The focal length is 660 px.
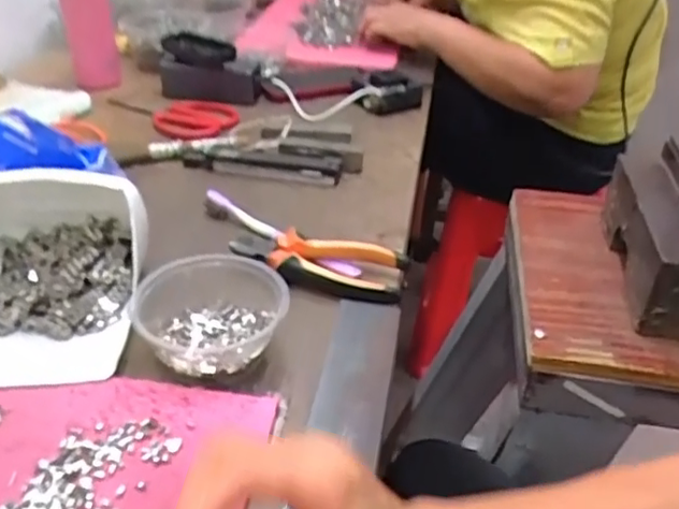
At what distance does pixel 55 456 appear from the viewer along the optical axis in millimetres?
395

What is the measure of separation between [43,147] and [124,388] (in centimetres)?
27.4

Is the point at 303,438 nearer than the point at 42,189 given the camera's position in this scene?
Yes

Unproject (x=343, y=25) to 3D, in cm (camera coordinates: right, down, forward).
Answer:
(0.7, -40.2, 115.7)

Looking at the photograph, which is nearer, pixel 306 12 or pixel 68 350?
pixel 68 350

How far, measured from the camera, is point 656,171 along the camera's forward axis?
664 millimetres

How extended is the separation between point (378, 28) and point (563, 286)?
60.7 centimetres

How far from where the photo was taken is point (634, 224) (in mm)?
636

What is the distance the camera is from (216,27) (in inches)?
40.77

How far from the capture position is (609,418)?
0.578 m

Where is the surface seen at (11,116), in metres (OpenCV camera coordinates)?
(-0.306, -0.129, 0.615)

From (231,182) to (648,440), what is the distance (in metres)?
0.476

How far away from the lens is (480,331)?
32.97 inches

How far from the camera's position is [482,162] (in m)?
1.256

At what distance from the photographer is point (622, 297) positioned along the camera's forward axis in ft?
2.044

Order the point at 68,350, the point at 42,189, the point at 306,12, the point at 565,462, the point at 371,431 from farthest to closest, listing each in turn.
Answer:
1. the point at 306,12
2. the point at 565,462
3. the point at 42,189
4. the point at 68,350
5. the point at 371,431

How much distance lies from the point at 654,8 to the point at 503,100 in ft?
0.967

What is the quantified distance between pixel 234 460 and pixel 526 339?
35.7 centimetres

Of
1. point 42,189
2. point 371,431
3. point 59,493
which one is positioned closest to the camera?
point 59,493

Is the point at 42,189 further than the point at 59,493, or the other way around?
the point at 42,189

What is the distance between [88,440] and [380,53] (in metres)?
0.801

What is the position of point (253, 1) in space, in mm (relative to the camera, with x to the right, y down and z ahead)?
(-145, -423, 1103)

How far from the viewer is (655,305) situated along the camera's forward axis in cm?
56.6
